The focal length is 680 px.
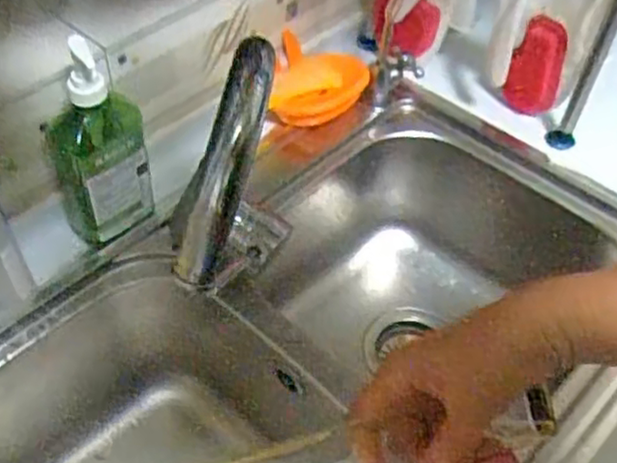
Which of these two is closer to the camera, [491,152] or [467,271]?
[491,152]

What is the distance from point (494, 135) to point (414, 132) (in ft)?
0.30

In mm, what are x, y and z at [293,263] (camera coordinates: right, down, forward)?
(-19, 40, 838)

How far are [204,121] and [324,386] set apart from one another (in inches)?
12.89

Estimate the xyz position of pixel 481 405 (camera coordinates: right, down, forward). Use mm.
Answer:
(98, 99, 401)

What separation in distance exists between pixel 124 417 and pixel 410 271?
1.296 feet

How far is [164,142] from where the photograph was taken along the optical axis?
702mm

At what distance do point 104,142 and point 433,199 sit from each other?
0.47m

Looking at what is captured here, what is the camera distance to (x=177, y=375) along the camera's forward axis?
0.75 meters

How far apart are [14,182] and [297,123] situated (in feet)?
1.03

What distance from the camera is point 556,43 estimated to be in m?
0.72

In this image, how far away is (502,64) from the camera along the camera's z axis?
738mm

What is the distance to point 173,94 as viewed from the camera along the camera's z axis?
2.308 ft

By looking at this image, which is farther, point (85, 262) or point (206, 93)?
point (206, 93)

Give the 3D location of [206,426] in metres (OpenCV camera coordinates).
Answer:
(-0.117, 0.222, 0.768)

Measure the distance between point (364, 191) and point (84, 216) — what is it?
384 mm

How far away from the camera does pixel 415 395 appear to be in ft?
1.32

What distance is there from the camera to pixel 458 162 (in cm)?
87.1

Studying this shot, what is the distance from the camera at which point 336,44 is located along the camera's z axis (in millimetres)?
849

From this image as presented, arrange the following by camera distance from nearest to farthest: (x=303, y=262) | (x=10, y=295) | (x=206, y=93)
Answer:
(x=10, y=295) < (x=206, y=93) < (x=303, y=262)

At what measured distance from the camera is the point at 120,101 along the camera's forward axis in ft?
1.87

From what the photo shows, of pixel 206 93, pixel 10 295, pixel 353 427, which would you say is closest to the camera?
pixel 353 427

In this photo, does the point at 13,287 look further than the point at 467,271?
No
